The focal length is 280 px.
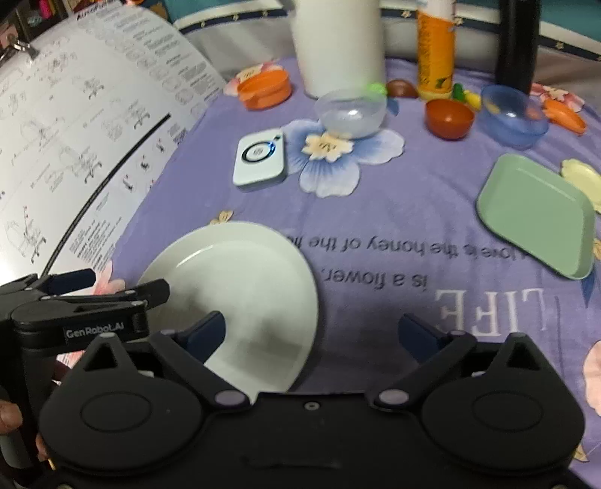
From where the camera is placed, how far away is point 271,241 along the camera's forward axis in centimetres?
24.2

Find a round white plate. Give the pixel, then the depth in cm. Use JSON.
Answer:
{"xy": [233, 275], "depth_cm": 24.0}

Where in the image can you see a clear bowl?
(351, 111)

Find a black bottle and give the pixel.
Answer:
(518,41)

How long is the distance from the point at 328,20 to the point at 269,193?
26.0 cm

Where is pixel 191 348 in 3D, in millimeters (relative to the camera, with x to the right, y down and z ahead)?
(-44, 37, 93)

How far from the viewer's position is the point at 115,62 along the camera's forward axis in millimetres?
362

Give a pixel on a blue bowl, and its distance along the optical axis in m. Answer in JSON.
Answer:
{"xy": [513, 113], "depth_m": 0.292}

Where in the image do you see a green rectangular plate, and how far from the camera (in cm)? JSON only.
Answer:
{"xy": [533, 214], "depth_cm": 22.0}

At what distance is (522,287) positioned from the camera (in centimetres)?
18.6

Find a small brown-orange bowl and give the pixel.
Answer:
[449,117]

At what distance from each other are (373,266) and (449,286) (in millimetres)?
67

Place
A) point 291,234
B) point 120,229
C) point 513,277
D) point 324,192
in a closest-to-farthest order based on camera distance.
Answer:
point 513,277 < point 291,234 < point 324,192 < point 120,229

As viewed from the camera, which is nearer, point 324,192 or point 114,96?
point 324,192

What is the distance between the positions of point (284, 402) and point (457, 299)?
0.190m

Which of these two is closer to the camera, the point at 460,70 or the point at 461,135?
the point at 461,135

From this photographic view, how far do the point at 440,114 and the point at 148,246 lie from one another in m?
0.407

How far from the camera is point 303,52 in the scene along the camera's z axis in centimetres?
35.3

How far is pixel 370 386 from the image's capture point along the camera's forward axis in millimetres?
178

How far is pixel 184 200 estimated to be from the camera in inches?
13.07

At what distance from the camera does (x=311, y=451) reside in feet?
0.135

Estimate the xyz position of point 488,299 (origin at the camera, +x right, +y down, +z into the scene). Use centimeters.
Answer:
(14.6, 4.2, 19.2)

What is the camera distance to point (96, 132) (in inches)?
13.37
